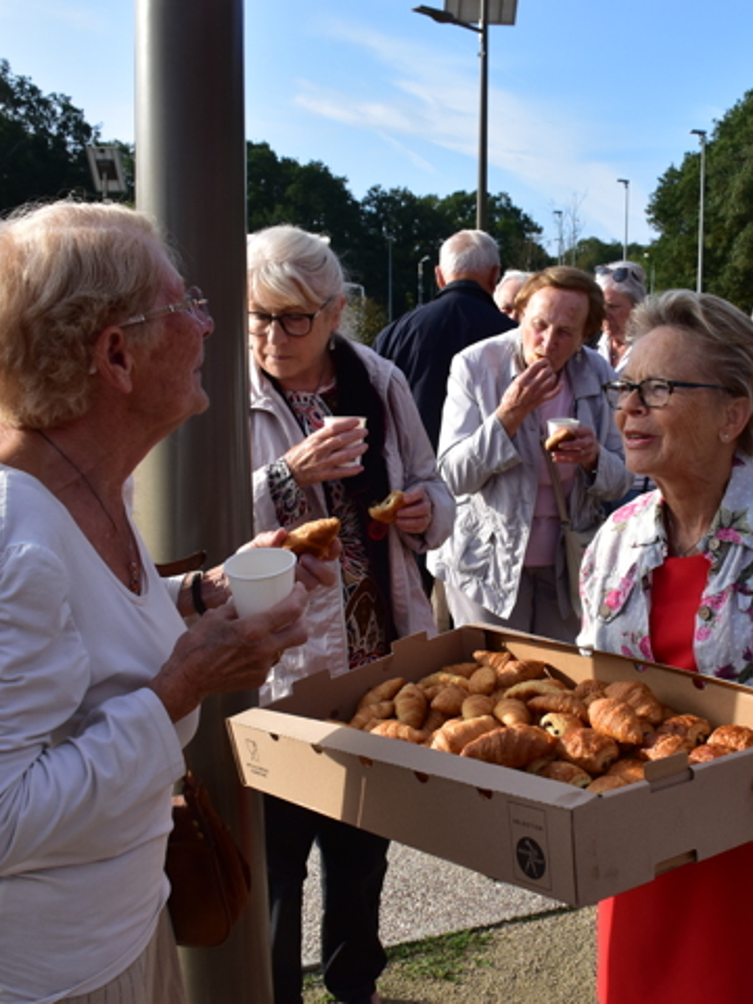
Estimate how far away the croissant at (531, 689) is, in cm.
208.0
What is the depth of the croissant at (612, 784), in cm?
168.4
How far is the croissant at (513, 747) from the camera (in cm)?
177.4
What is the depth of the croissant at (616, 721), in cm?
189.3
